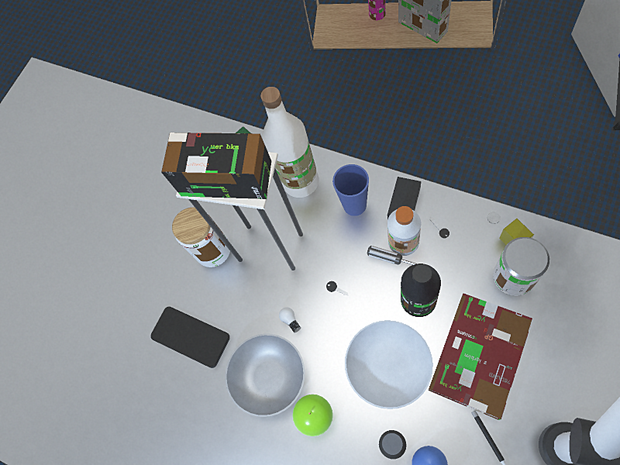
Prompt: So how far away from us is the point at x=2, y=409 in this picture? Measure in cm.
Response: 108.0 cm

Prompt: quick q: the point at x=115, y=336 under 230 cm from the cam?
Response: Yes

Prompt: Find the real distance, not the image one, between the phone near x=191, y=336 and the point at x=2, y=409. Measure in cm.
Response: 38.5 cm

Prompt: Depth reading at the point at x=140, y=263? Measure in cm.
Response: 115.1 cm

